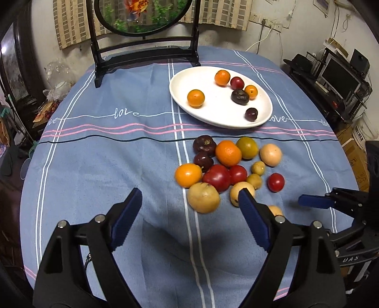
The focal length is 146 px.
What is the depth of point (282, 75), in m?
0.468
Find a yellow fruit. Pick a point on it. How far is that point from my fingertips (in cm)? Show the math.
Where the fingertips would meet: pixel (189, 188), depth ~ 13.1 cm
Yellow fruit: pixel (204, 198), depth ~ 17.2 cm
Forward = object depth - fingertip depth = 17.2 - 13.1 = 4.1 cm
Right of the fingertips ~ 1.8 cm
Down from the fingertips ~ 2.4 cm
Total distance = sqrt(forward**2 + right**2 + down**2) = sqrt(4.1**2 + 1.8**2 + 2.4**2) = 5.1 cm
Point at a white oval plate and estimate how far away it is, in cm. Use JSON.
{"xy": [215, 104], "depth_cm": 32.1}
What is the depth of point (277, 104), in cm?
34.8
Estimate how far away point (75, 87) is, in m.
0.354
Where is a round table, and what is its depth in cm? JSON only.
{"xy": [95, 166], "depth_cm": 21.8}
